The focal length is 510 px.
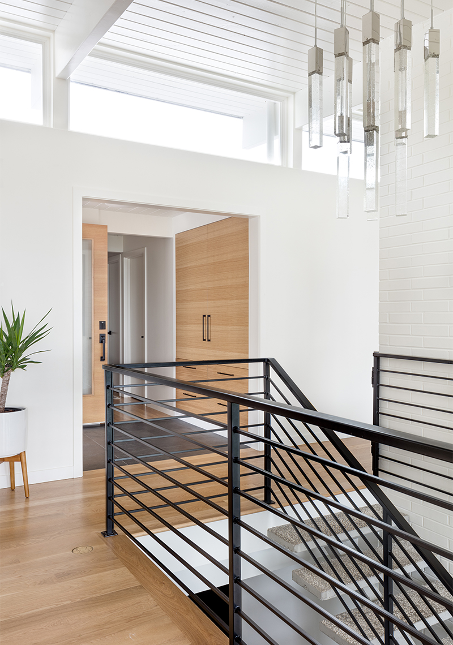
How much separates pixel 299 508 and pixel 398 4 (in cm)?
325

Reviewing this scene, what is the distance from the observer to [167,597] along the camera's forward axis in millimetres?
2033

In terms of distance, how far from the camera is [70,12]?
324 centimetres

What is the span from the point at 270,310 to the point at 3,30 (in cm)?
285

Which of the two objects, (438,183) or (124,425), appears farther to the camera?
(124,425)

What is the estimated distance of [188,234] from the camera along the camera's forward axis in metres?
5.79

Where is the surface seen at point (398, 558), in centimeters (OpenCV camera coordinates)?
(105, 144, 310)

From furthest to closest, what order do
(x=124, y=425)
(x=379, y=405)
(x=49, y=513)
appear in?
(x=124, y=425)
(x=379, y=405)
(x=49, y=513)

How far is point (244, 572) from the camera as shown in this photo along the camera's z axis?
321 cm

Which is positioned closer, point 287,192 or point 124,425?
point 287,192

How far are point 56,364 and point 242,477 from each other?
5.13 feet

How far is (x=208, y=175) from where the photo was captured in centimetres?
416

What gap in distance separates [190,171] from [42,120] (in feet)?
3.77

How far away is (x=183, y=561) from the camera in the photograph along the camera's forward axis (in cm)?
198

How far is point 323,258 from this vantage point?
15.5ft

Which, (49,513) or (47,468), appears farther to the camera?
(47,468)

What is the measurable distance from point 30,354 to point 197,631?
6.87ft

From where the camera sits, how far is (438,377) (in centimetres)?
301

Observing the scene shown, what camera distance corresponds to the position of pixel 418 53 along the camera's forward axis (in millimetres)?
3240

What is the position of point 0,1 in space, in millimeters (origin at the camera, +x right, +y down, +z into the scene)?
(-1405, -1992, 3150)

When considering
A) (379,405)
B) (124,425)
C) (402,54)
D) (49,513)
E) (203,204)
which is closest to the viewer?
(402,54)

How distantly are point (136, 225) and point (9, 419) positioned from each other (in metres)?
3.47

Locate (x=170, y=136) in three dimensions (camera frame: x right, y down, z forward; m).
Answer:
(-0.45, -1.52, 4.13)
